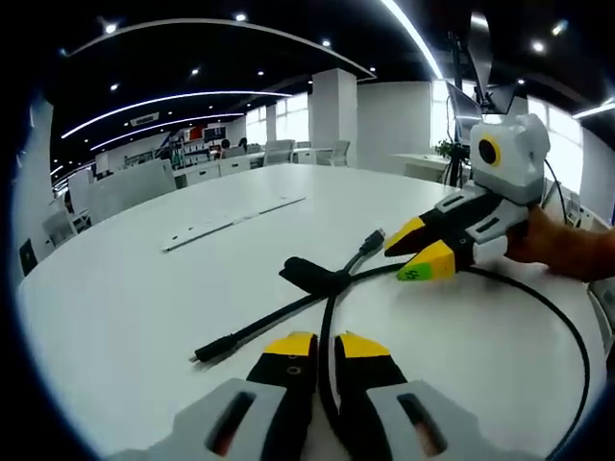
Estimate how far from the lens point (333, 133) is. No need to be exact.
The depth is 13 ft.
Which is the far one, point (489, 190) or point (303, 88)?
Point (303, 88) is further.
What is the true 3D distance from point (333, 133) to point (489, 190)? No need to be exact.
About 14 ft apart.
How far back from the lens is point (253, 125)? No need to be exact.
Point (253, 125) sits about 20 ft away.
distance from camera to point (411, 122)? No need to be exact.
13 ft from the camera.
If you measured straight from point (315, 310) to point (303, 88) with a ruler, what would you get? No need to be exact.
~20 ft
